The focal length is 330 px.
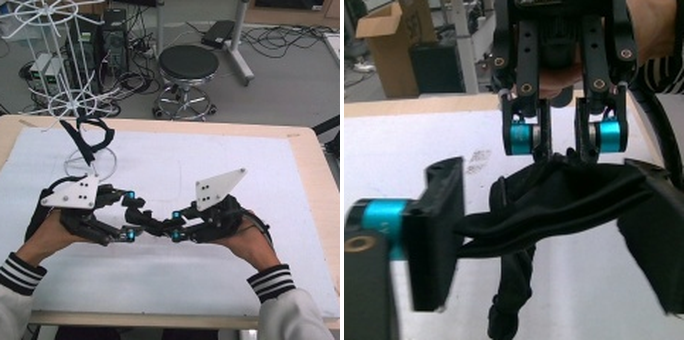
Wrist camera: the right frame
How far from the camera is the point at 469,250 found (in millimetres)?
87

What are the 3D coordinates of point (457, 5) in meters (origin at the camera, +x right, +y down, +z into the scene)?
(-0.312, -0.911, 1.812)

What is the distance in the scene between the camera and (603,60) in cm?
16.5

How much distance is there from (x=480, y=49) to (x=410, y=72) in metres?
0.488

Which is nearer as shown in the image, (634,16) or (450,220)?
(450,220)

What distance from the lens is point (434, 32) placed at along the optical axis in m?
2.472

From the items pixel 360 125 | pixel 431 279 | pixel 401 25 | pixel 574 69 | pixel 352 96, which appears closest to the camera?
pixel 431 279

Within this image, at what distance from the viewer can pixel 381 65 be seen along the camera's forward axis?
2154mm

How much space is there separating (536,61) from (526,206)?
0.312 ft

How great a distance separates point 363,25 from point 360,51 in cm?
129.3

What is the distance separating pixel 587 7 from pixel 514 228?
137 millimetres

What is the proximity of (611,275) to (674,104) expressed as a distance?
2.111 meters

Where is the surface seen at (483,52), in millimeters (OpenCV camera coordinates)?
(-210, -805, 2259)

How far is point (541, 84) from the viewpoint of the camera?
0.719ft

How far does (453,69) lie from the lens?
6.911 feet

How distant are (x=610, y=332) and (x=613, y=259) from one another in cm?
6.4

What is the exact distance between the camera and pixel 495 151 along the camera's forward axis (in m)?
0.431

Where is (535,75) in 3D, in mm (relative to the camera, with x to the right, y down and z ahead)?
(11, -47, 165)

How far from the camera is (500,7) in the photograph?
17.8 centimetres

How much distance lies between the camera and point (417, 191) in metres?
0.378

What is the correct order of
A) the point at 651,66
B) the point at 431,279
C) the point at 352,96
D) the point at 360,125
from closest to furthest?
1. the point at 431,279
2. the point at 651,66
3. the point at 360,125
4. the point at 352,96

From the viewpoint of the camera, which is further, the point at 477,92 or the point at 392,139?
the point at 477,92
